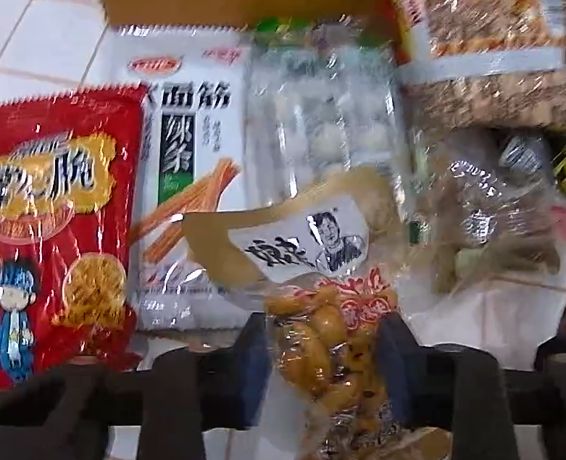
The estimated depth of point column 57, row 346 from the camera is 6.3 inches.
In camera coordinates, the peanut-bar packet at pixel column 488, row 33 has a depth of 7.4 inches.
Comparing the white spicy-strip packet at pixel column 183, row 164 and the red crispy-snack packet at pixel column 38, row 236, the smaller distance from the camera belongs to the red crispy-snack packet.
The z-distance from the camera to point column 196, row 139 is 8.4 inches.
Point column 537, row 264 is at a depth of 8.3 inches.
